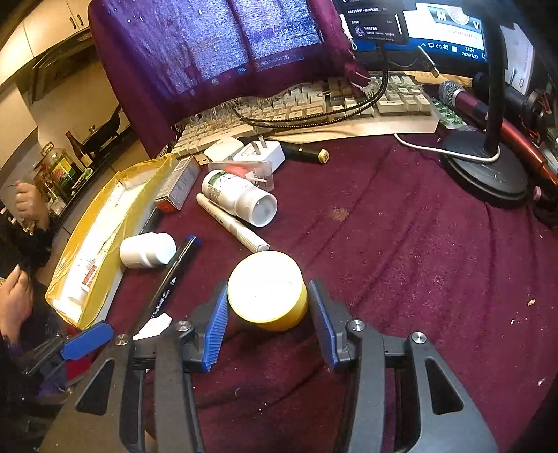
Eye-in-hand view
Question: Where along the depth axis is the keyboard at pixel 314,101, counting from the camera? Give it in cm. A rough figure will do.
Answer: Its depth is about 25 centimeters.

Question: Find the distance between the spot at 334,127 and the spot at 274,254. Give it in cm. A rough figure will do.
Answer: approx 20 centimeters

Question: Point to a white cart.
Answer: I can't see the white cart here.

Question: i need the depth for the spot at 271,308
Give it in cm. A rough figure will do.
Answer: 9 centimeters or so.

